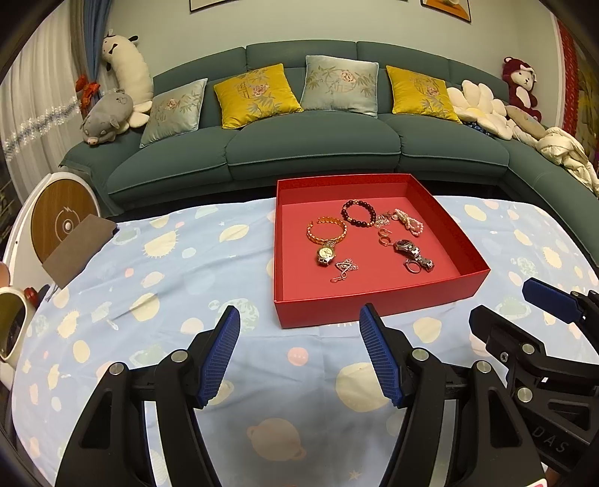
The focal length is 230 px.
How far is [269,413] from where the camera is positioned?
0.541ft

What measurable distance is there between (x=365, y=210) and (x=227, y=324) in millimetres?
326

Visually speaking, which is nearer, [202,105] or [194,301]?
[194,301]

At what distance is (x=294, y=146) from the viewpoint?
2.651ft

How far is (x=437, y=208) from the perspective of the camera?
0.980ft

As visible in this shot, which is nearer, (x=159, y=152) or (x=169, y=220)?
(x=169, y=220)

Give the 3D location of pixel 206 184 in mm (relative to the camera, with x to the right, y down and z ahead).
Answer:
(-406, -287, 909)

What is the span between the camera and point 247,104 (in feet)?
3.228

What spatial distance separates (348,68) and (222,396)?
1396mm

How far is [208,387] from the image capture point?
6.3cm

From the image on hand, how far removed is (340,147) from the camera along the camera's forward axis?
0.803m

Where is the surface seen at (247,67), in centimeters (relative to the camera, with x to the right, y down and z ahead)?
(-33.8, -116.2, 109.6)

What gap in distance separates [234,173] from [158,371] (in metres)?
0.912

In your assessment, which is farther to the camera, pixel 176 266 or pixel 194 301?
pixel 176 266

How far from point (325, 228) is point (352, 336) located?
175 mm

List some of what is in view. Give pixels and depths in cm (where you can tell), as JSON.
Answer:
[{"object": "red tray", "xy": [380, 298], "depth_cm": 20.3}, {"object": "gold watch", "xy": [324, 256], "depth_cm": 28.2}, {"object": "gold bangle", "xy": [327, 229]}, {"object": "dark bead bracelet", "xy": [359, 212]}, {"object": "green sofa", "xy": [310, 149], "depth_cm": 80.7}, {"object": "brown card", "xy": [80, 248]}]

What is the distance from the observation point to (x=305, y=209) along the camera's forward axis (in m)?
0.382

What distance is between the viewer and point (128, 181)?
84.0cm
